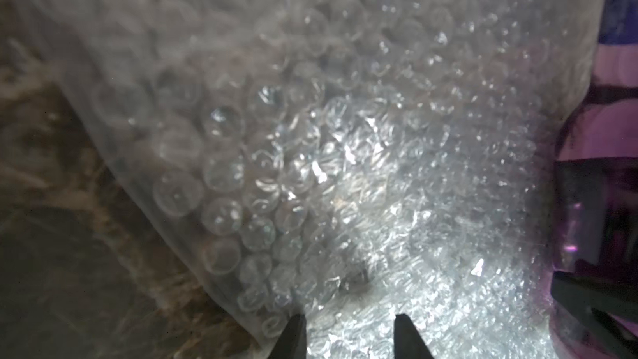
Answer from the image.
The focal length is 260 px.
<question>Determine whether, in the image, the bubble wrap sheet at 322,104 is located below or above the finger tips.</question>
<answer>above</answer>
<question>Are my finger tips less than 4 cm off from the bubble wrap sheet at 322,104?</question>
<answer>no</answer>
